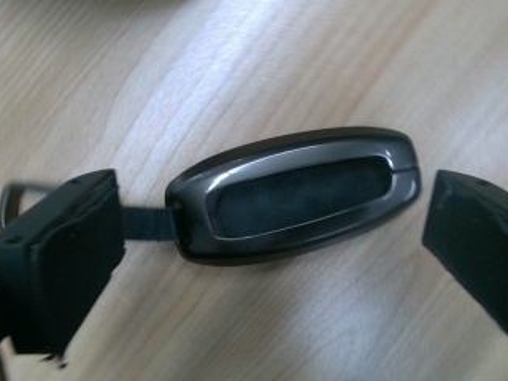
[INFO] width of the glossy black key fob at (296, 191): 41 mm
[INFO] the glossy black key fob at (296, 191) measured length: 87 mm
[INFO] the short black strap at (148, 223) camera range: 117 mm
